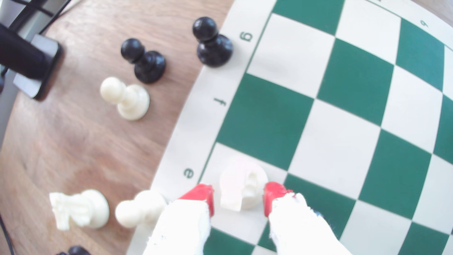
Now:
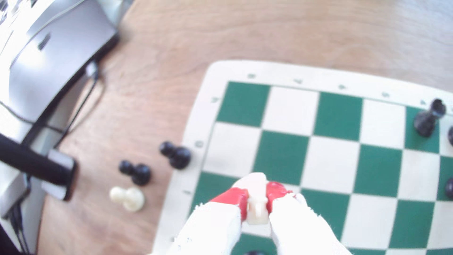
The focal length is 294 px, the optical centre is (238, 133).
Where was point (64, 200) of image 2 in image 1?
[36, 98]
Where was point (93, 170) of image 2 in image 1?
[82, 59]
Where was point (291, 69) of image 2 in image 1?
out of view
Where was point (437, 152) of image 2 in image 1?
out of view
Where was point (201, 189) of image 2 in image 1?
[241, 100]
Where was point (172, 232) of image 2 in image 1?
[184, 158]
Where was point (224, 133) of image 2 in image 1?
[283, 28]
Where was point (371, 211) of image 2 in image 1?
[441, 178]
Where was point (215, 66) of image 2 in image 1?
out of view
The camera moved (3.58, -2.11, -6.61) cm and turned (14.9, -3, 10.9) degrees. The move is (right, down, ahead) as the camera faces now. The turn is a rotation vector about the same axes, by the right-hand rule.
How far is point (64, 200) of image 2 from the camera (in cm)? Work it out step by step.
In image 1: (36, 98)
Lens distortion: too large to triangulate
Estimated depth ~ 23.0 cm
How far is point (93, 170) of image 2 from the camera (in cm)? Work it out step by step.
In image 1: (82, 59)
Lens distortion: too large to triangulate
Estimated depth ~ 23.6 cm
